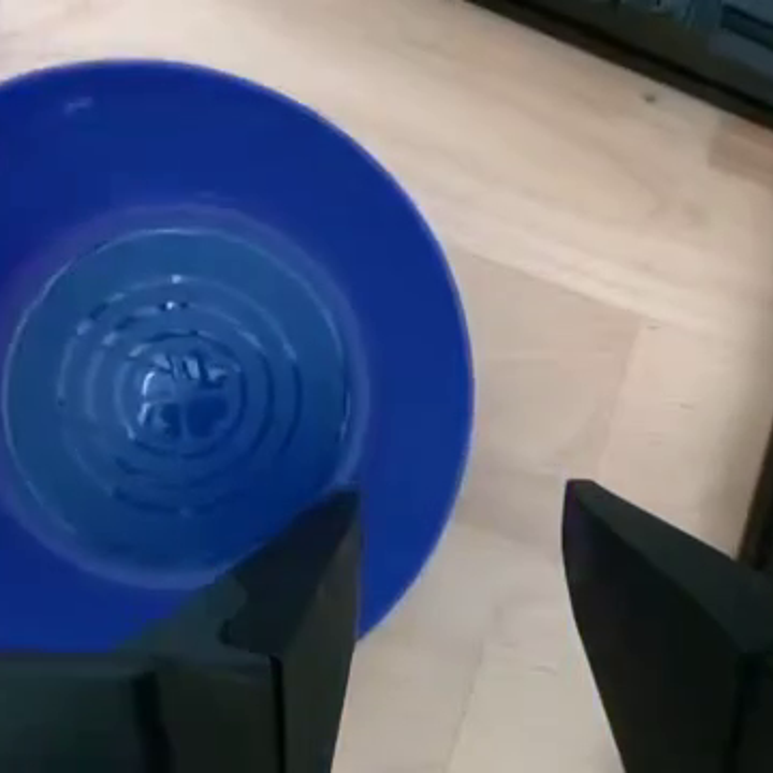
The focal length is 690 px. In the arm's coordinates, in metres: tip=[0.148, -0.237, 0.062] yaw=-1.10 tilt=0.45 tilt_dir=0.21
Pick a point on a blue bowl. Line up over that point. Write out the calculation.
Blue bowl: pixel (31, 482)
Spot straight below the gripper: (428, 491)
Error right in the picture ≈ -0.083 m
Error up in the picture ≈ 0.001 m
Picture right, in the arm's axes = (cos(yaw), sin(yaw)) = (cos(-1.10), sin(-1.10)) = (0.454, -0.891)
Picture up, in the arm's axes = (-sin(yaw), cos(yaw)) = (0.891, 0.454)
Move = error right · picture right + error up · picture up = -0.083 · (0.454, -0.891) + 0.001 · (0.891, 0.454) = (-0.037, 0.074) m
New position = tip + move = (0.148, -0.237) + (-0.037, 0.074) = (0.111, -0.163) m
Distance to move = √((-0.037)² + 0.074²) = 0.083 m
Lined up before the move (within 0.02 m)? 0.083 ≥ 0.02, so no
